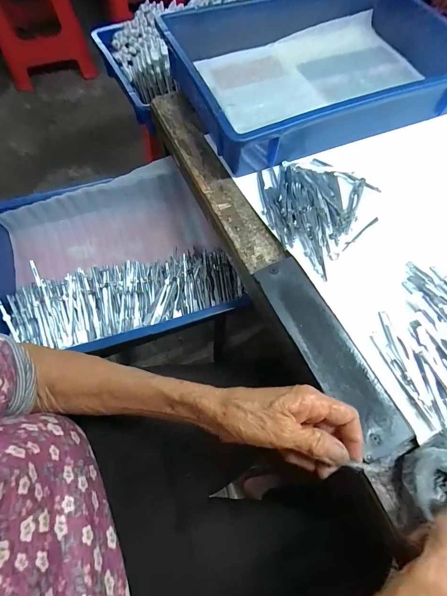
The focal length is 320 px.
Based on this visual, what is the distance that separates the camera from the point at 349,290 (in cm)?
37.1

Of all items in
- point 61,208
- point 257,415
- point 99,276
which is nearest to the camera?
point 257,415

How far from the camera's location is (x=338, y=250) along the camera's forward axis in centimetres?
39.4

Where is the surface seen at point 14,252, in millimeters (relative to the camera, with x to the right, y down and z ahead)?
(-378, -83, 577)

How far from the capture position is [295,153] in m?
0.449

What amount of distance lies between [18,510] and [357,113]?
536 millimetres

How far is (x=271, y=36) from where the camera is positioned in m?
0.590

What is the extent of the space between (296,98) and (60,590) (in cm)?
63.4

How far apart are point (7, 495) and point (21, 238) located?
48.6 centimetres

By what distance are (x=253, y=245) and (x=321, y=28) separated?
0.505 m

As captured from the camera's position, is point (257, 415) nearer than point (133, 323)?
Yes

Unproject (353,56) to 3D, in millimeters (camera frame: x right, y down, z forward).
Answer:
(239, -447, 584)

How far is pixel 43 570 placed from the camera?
0.701ft

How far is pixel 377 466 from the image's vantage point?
30.0cm

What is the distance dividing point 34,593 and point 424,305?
0.413 metres

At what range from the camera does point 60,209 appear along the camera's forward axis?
0.577 m

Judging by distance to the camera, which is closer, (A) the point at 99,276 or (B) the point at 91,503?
(B) the point at 91,503

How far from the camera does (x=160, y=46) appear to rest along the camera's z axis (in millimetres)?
632

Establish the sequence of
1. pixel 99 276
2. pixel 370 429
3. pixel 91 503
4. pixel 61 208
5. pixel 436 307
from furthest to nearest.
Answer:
pixel 61 208 → pixel 99 276 → pixel 436 307 → pixel 370 429 → pixel 91 503

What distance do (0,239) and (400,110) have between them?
680 mm

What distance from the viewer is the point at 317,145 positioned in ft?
1.483

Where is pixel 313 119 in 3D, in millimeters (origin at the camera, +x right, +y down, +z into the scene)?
(111, -223, 395)

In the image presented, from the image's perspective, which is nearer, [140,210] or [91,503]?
[91,503]
